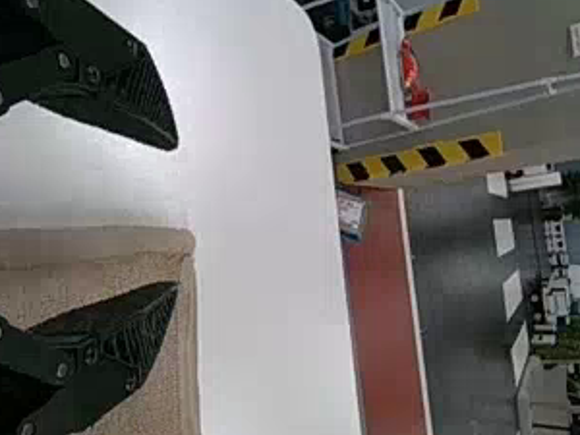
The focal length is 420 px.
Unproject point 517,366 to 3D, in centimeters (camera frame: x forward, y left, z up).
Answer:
(602.7, -343.4, -225.5)

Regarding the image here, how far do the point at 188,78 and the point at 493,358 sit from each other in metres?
5.392

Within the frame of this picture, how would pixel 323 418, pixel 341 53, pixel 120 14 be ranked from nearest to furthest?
pixel 120 14
pixel 323 418
pixel 341 53

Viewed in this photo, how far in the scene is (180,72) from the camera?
0.947ft

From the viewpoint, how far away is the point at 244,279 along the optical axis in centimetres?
31.3

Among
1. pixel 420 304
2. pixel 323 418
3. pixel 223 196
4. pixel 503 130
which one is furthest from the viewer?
pixel 420 304

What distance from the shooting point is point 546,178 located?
298.71 inches

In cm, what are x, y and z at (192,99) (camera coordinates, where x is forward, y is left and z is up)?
(29.4, 6.6, 8.1)

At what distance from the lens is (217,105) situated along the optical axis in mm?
313

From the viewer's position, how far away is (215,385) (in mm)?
278

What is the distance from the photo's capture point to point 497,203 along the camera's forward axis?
6530mm

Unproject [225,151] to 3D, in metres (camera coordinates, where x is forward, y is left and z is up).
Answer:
(0.314, 0.047, 0.049)

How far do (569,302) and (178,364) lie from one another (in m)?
9.374

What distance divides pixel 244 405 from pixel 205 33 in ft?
0.881

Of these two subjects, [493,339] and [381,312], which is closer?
[381,312]

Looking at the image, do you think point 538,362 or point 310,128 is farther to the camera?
point 538,362

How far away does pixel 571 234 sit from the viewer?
1201.9 centimetres

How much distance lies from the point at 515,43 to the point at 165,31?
1.778 m

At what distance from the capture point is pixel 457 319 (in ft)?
12.068

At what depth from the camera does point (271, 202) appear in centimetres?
35.0

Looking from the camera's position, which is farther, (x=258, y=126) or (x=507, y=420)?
(x=507, y=420)

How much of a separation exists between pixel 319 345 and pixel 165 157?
215 millimetres

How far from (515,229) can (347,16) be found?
713.0 centimetres
